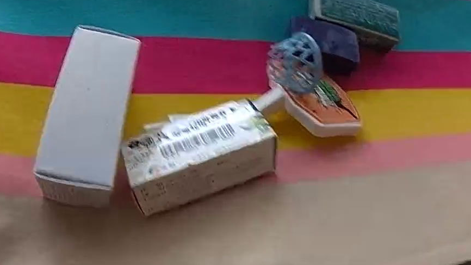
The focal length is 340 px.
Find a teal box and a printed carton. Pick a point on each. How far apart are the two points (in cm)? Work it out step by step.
Teal box: at (355, 13), depth ≈ 19.5 cm
Printed carton: at (199, 155), depth ≈ 15.4 cm
Difference in the image plane ≈ 15.0 cm
Depth difference = 19.5 − 15.4 = 4.1 cm
Total distance = √(difference in the image plane² + depth difference²) = √(15.0² + 4.1²) = 15.6 cm
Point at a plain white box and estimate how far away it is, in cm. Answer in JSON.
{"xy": [87, 114], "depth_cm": 14.7}
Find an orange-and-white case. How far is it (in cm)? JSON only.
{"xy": [325, 111], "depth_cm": 17.5}
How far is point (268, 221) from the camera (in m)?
0.16
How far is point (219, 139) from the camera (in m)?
0.16
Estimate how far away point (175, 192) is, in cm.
16.0
